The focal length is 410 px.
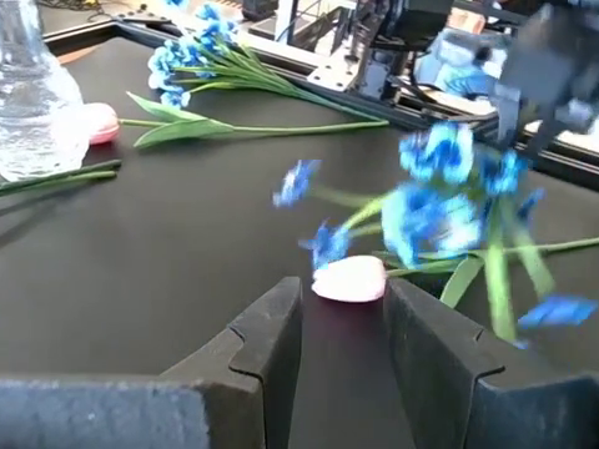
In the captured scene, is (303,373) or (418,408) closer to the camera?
(418,408)

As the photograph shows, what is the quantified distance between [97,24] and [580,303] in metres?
0.640

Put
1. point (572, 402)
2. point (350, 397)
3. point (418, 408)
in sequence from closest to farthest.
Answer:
point (572, 402) < point (418, 408) < point (350, 397)

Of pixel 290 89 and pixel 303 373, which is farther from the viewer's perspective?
pixel 290 89

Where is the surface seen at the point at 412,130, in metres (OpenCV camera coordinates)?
(0.141, -0.117, 0.501)

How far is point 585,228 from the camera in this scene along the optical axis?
1.303ft

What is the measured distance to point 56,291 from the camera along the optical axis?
239 mm

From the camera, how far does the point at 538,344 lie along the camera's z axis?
0.269 m

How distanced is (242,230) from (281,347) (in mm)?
243

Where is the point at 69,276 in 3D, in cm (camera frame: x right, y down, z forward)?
(-14.0, 3.2, 24.9)

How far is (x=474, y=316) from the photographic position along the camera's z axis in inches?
10.98

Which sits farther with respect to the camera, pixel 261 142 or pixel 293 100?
pixel 293 100

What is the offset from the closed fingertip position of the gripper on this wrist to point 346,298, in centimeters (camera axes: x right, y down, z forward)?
(1.6, 2.6, 14.0)

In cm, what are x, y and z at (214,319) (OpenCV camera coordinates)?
(-5.1, 5.7, 24.2)

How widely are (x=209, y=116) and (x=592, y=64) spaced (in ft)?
1.117

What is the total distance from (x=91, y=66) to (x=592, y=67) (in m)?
0.494

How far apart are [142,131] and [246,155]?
0.332 feet

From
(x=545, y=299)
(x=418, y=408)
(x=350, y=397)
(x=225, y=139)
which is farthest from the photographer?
(x=225, y=139)

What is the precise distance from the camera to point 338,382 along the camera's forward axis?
8.82 inches

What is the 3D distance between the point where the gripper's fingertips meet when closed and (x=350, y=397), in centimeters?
13.3

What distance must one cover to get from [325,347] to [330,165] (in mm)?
211

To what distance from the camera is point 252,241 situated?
0.299 m

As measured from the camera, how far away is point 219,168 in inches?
14.32

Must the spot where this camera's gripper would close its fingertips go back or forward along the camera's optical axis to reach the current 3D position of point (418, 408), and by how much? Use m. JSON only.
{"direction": "back", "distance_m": 0.028}

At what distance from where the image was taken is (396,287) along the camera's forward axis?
0.098 metres

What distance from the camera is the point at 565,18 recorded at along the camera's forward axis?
243mm

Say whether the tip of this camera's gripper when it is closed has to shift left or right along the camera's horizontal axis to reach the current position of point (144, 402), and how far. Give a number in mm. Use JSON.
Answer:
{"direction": "left", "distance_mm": 26}
